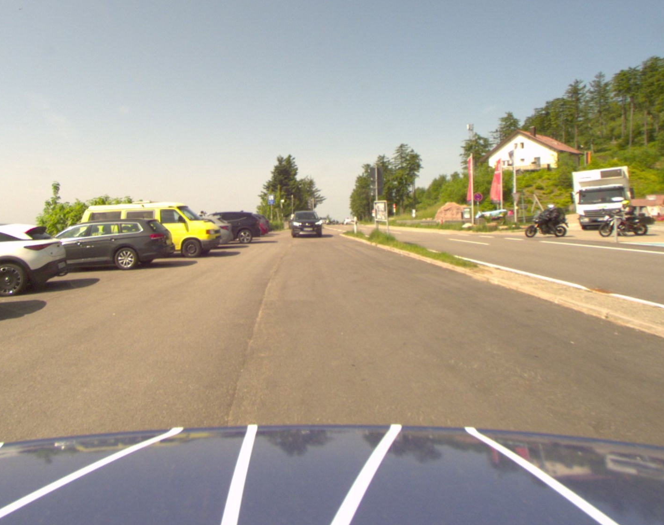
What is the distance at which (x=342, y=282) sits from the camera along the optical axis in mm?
9884

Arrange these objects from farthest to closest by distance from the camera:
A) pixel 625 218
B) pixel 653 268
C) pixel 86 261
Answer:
1. pixel 625 218
2. pixel 653 268
3. pixel 86 261

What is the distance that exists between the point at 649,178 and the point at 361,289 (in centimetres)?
7474

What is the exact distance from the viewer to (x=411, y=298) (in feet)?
27.0

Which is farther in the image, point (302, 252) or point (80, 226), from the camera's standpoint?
point (302, 252)

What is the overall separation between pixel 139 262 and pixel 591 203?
88.5ft

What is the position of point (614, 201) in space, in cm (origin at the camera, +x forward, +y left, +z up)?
(2801, -1587, 373)

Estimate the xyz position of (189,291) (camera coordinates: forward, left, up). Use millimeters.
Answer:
(8659, 3072, -626)

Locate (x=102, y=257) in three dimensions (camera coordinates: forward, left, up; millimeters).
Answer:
(10880, 6439, 91)

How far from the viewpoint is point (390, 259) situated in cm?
1434

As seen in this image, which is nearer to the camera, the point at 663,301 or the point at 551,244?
the point at 663,301

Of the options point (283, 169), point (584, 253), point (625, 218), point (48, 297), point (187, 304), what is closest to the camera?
point (187, 304)

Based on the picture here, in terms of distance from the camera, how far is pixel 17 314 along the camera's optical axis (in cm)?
670

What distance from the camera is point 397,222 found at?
5538cm

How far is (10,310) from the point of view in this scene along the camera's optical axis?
7.03 meters

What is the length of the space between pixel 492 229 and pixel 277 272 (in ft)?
82.5

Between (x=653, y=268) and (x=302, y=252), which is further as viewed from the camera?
(x=302, y=252)

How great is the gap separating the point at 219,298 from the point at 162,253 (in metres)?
4.40

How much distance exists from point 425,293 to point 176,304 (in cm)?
473

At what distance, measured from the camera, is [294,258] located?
14.6 metres

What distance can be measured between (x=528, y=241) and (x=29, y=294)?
21302 millimetres

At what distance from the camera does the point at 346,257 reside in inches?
587

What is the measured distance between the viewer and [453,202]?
179ft
